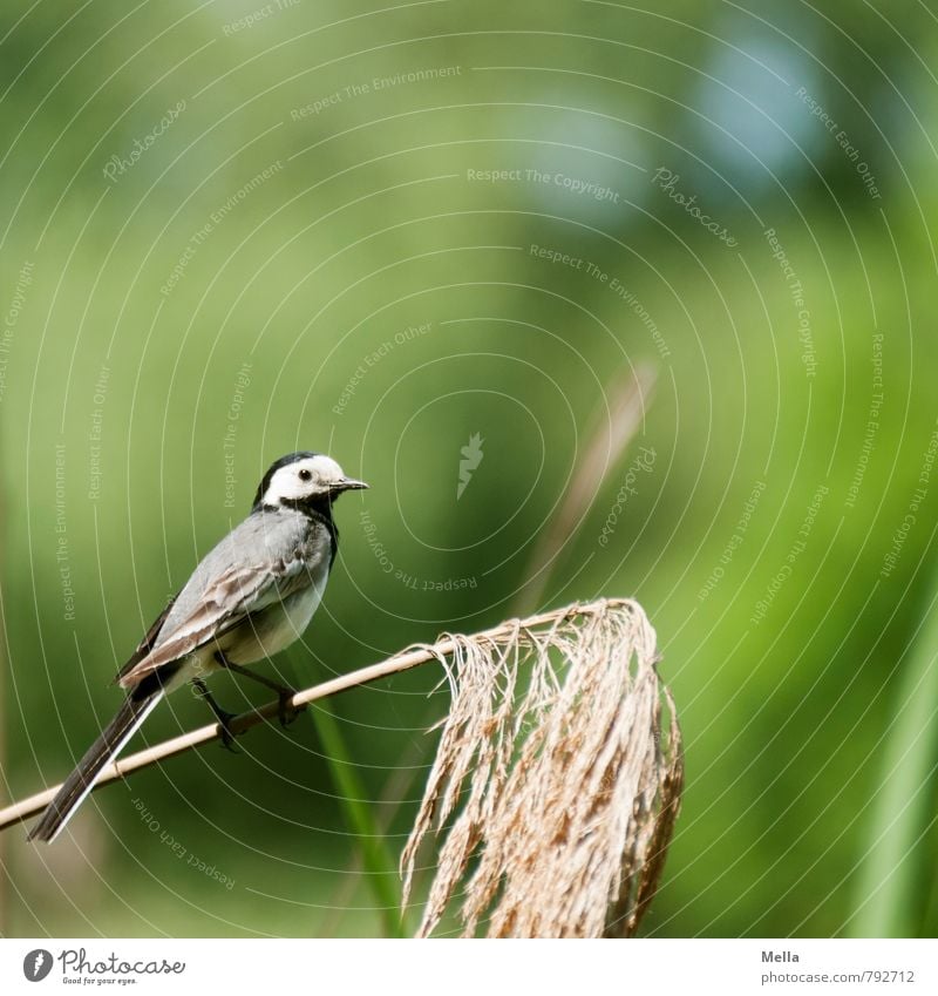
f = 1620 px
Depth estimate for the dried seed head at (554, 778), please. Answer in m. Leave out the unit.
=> 0.484
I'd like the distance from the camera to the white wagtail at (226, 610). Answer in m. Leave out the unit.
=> 0.587
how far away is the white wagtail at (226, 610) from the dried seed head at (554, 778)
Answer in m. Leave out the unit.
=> 0.159
